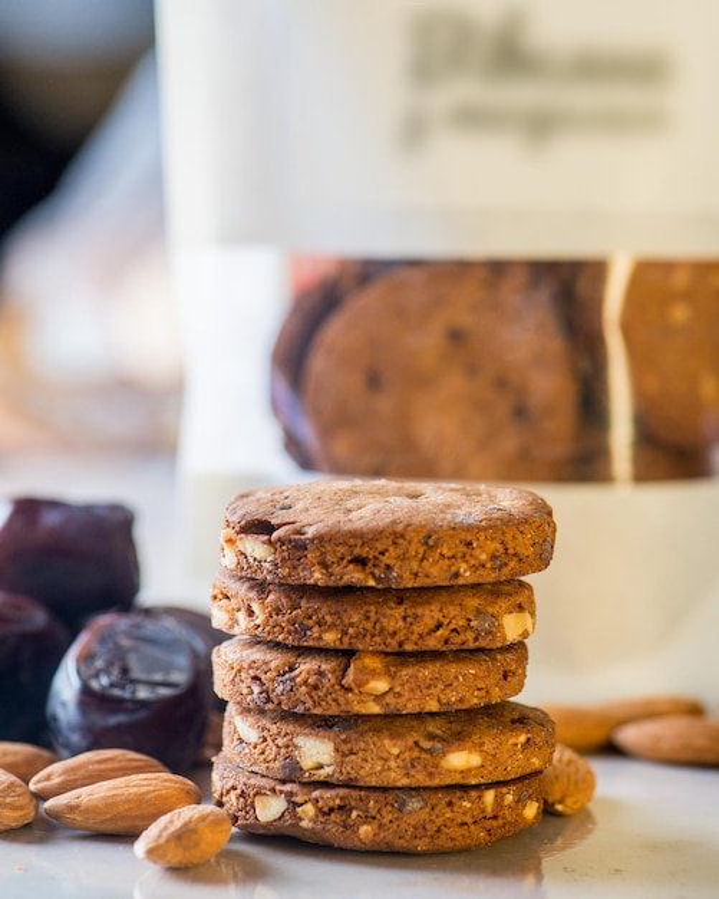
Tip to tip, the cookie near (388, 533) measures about 1.9 inches.
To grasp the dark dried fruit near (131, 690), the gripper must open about 1.1 inches.
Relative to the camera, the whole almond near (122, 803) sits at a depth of 13.0 inches.
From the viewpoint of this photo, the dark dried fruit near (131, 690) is 14.5 inches away.
